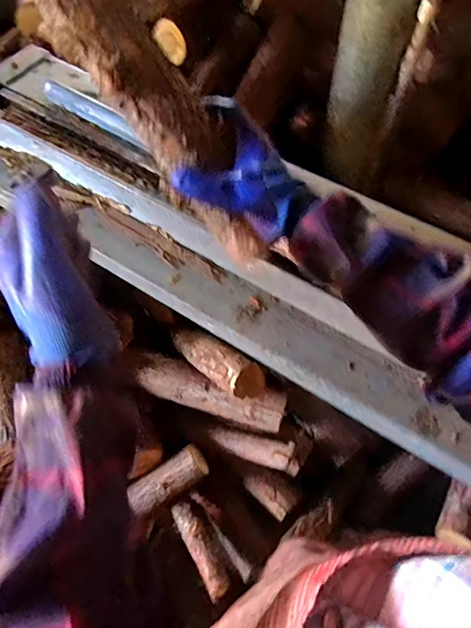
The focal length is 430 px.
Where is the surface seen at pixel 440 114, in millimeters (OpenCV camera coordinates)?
(660, -641, 1369)

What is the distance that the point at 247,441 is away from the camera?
3.748 ft

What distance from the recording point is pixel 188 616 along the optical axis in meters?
1.076

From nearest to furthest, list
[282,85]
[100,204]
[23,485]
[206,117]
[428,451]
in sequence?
[23,485]
[206,117]
[428,451]
[100,204]
[282,85]

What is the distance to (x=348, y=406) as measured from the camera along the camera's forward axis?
57.6cm

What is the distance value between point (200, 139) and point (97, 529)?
1.030 metres

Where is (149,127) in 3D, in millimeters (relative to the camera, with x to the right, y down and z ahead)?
(-78, -170, 388)

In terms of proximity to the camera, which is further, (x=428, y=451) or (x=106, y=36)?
(x=428, y=451)

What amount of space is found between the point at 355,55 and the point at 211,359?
2.763 ft

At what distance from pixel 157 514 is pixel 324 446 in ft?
1.607

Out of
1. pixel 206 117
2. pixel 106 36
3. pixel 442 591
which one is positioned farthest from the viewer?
pixel 206 117

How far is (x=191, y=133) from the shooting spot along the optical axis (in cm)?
39.3

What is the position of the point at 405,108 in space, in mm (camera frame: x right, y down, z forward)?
(475, -577, 1194)

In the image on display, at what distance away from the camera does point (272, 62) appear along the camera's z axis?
133.1 cm

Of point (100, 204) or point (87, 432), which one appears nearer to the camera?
point (100, 204)

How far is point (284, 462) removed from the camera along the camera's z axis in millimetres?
1080

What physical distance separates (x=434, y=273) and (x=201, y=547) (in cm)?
90.9

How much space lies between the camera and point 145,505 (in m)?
1.097

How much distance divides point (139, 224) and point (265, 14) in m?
0.943

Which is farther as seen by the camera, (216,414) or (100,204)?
(216,414)

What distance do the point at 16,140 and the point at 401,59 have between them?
92.1 cm

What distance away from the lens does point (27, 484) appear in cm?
26.5

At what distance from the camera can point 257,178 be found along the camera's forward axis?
1.307 feet
